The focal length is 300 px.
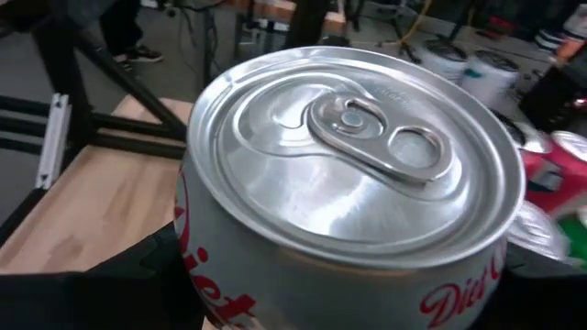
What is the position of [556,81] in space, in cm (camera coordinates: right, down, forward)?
(246.4, -75.6, 274.7)

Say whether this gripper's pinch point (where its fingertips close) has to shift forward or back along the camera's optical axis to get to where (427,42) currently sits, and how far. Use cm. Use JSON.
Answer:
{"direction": "forward", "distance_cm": 24.1}

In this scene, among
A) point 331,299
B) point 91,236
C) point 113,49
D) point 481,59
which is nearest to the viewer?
point 331,299

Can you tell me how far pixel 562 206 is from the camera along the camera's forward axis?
335mm

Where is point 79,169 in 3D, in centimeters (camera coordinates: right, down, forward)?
(-36.9, 1.2, 51.3)

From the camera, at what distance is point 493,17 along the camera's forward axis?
442.4 cm

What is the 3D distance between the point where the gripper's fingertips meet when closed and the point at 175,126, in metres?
0.466

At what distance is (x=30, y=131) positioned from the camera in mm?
535

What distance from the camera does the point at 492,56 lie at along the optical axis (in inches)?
14.28

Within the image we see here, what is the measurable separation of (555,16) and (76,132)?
19.685 ft

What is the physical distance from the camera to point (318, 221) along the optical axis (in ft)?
0.180

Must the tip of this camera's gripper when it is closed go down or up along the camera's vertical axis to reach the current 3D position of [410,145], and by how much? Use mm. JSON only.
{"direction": "up", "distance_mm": 22}

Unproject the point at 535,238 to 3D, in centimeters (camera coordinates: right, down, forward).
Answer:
(16.4, 5.1, 19.9)

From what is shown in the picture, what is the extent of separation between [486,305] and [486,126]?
0.041 metres

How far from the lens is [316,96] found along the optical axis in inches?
2.96

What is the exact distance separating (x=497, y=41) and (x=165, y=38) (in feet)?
14.769

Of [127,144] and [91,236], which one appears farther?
[127,144]

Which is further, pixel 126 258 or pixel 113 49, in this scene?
pixel 113 49

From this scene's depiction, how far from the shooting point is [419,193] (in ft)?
0.198

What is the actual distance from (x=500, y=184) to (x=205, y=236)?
0.206 feet

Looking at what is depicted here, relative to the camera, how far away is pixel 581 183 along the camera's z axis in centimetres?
30.5

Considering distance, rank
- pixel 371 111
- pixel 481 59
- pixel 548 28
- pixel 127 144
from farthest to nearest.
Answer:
pixel 548 28, pixel 127 144, pixel 481 59, pixel 371 111

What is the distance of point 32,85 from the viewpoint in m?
1.791

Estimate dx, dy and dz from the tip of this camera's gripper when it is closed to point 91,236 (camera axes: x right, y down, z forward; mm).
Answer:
(-304, 91, 324)

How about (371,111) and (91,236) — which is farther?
(91,236)

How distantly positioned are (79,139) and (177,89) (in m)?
1.728
